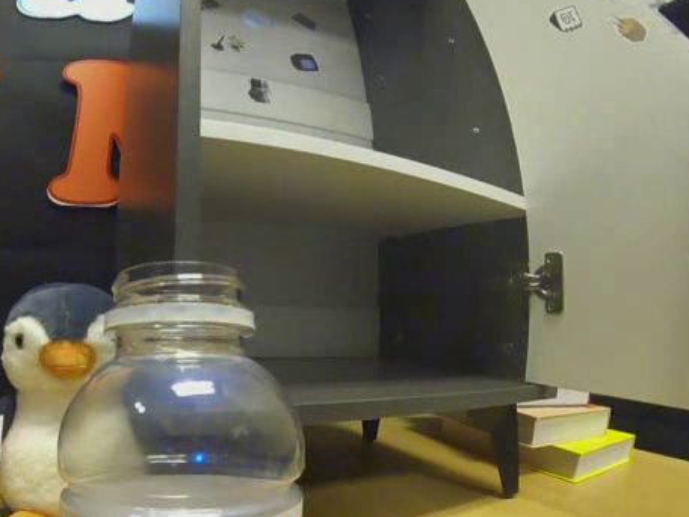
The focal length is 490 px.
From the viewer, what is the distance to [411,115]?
2.151 ft

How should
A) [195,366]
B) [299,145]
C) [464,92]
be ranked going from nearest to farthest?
[195,366] → [299,145] → [464,92]

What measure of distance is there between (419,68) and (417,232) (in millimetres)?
266

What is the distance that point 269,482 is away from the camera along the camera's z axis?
0.326 ft

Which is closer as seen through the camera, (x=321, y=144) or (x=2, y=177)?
(x=321, y=144)

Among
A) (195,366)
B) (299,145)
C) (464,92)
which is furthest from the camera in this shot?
(464,92)

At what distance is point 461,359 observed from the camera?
0.54m

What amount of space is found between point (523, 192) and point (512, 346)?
0.18 m

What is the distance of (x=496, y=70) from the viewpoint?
52.9 centimetres

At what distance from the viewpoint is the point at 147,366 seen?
103 millimetres

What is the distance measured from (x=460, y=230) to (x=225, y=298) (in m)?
0.48

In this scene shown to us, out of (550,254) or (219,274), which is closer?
(219,274)

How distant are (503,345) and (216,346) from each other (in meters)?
0.44

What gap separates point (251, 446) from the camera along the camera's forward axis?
100 millimetres

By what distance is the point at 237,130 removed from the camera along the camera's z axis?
320 millimetres

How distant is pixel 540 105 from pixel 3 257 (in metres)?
0.82

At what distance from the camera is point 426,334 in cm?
59.8

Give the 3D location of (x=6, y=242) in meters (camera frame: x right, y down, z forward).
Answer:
(-0.547, -0.057, 0.677)

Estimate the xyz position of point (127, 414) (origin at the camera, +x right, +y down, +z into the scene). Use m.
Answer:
(-0.047, 0.039, 0.095)

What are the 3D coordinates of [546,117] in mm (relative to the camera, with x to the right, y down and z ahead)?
(227, -180, 475)

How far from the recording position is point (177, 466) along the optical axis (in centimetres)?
9.1

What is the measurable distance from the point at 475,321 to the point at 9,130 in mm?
811

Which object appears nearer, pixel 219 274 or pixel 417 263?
pixel 219 274
